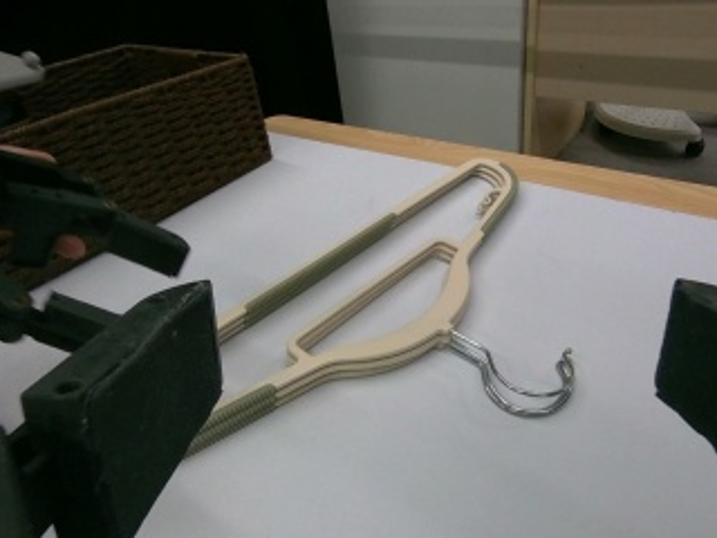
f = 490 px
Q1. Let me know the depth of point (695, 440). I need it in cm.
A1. 23.0 centimeters.

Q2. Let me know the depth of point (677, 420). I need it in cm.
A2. 24.0 centimeters.

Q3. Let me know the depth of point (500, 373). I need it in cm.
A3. 28.5 centimeters.

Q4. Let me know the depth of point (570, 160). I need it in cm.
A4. 171.8 centimeters.

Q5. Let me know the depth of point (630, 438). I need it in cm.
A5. 23.7 centimeters.

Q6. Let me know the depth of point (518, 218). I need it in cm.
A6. 41.2 centimeters.

